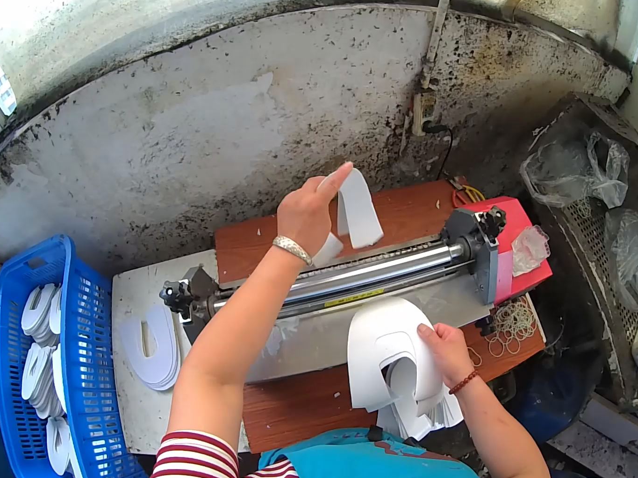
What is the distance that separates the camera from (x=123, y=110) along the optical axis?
1.559ft

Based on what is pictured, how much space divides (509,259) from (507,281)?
0.046 metres

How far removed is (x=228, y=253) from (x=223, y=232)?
0.080 metres

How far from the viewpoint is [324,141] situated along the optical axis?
29.87 inches

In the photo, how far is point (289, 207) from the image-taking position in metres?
0.393

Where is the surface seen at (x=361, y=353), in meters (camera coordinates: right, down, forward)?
(0.067, 0.181, 0.427)

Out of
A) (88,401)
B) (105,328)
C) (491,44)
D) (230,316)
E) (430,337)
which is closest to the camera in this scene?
(230,316)

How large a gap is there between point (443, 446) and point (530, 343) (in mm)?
834

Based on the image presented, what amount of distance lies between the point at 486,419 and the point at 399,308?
0.784ft

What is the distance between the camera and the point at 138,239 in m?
0.863

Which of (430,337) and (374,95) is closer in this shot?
(430,337)

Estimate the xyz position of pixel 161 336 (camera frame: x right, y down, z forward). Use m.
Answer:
(-0.408, 0.252, 0.635)

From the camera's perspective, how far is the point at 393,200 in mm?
821

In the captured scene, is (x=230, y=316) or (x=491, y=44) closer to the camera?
(x=230, y=316)

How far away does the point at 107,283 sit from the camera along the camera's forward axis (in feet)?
2.422

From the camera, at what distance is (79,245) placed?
760 millimetres

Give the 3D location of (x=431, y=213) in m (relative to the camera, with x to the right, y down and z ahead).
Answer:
(0.329, -0.076, 0.796)

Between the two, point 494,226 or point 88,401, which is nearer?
point 494,226

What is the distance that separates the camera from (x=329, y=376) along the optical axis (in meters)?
0.590

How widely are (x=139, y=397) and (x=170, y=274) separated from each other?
1.201ft

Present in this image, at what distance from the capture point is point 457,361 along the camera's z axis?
36.2 cm

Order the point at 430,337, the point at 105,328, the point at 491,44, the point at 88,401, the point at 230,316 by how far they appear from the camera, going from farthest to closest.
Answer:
the point at 105,328 > the point at 491,44 > the point at 88,401 > the point at 430,337 > the point at 230,316

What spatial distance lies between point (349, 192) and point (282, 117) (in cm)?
29.8
